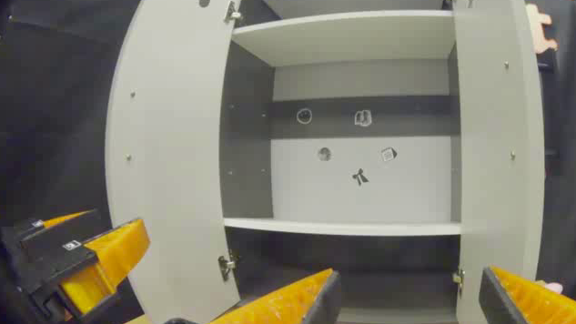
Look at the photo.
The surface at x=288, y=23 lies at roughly 21.0 in from the camera.
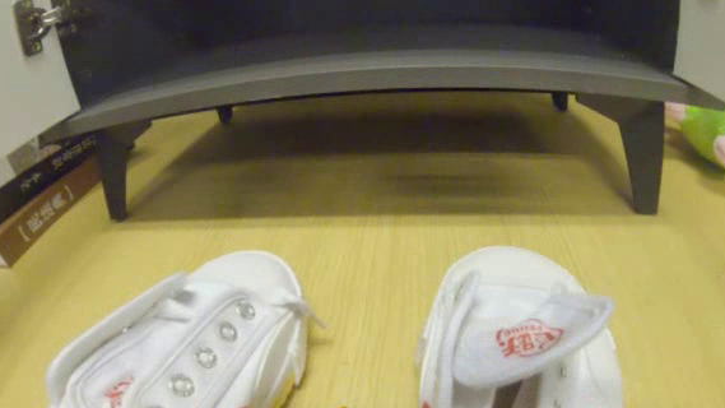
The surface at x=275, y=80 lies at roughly 8.6 in from the camera.
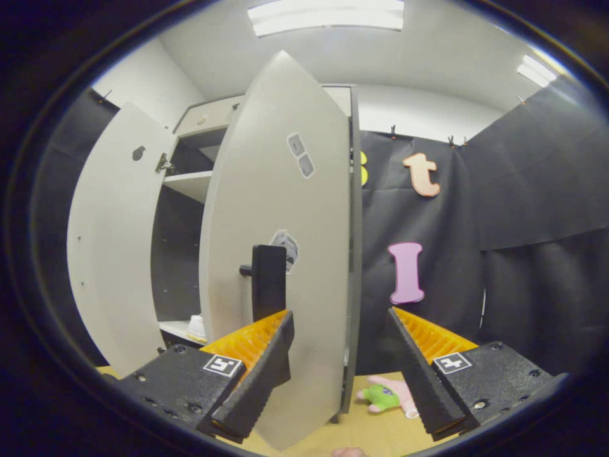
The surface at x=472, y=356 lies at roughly 1.9 in from the camera.
